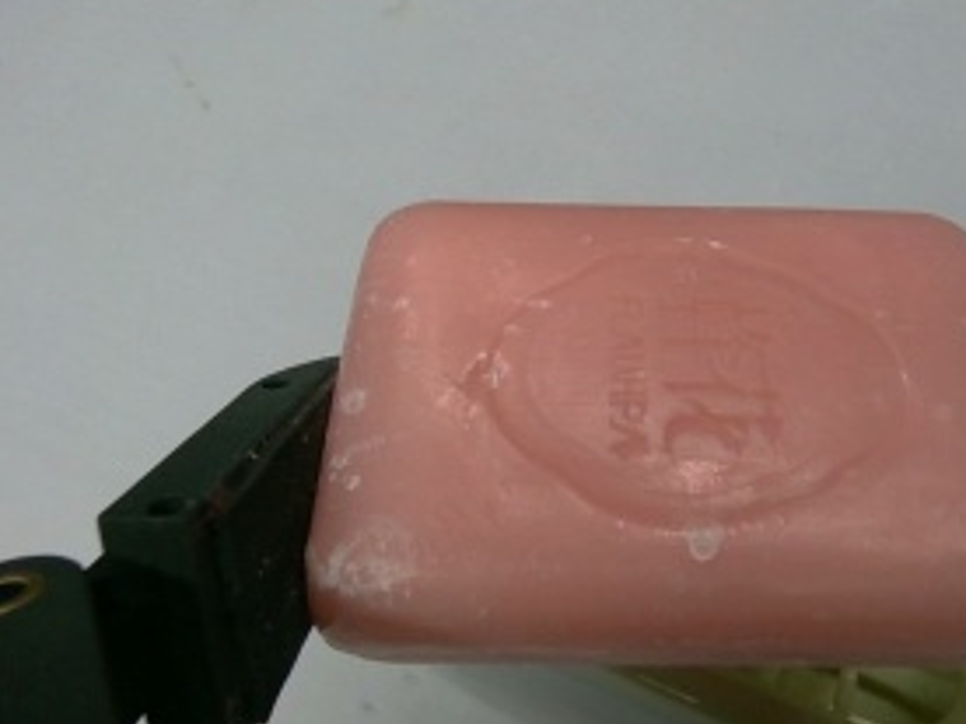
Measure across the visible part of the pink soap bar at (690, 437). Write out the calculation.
Actual size ≈ 4.8 cm
Opposite edges: (688, 662), (694, 211)
Apparent size = sqrt((694 - 688)^2 + (662 - 211)^2) = 451 px
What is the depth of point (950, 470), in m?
0.073
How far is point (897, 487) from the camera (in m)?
0.072
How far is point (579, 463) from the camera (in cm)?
7.2
